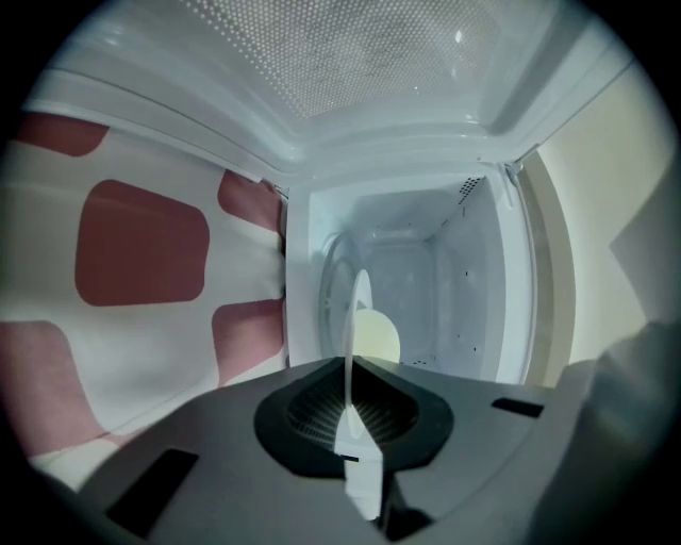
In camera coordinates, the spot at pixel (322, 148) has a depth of 10.4cm.
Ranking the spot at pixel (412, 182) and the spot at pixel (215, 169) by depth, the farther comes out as the spot at pixel (412, 182).
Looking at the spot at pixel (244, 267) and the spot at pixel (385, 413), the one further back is the spot at pixel (244, 267).
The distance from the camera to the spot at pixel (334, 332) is 19.6cm.
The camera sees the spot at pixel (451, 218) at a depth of 21.1cm.
